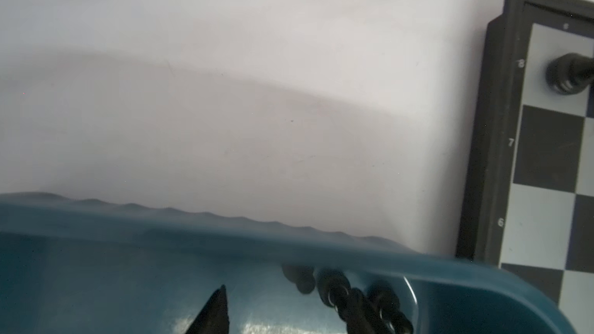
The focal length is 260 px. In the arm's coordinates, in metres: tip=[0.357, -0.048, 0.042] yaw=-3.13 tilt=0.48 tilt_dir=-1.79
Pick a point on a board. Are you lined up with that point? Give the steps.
Board: pixel (561, 218)
Where the gripper would land: (277, 268)
Gap right in the image ≈ 0.137 m
Gap up in the image ≈ 0.022 m
Image right, in the arm's axes = (cos(yaw), sin(yaw)) = (cos(-3.13), sin(-3.13)) = (-1.000, -0.012)
Image up, in the arm's axes = (-sin(yaw), cos(yaw)) = (0.012, -1.000)
Move = gap right × image right + gap up × image up = 0.137 × (-1.000, -0.012) + 0.022 × (0.012, -1.000) = (-0.137, -0.024) m
Target = tip + move = (0.357, -0.048) + (-0.137, -0.024) = (0.220, -0.072) m
Distance to move = √((-0.137)² + (-0.024)²) = 0.139 m
Lined up (within 0.02 m)? 0.139 ≥ 0.02, so no
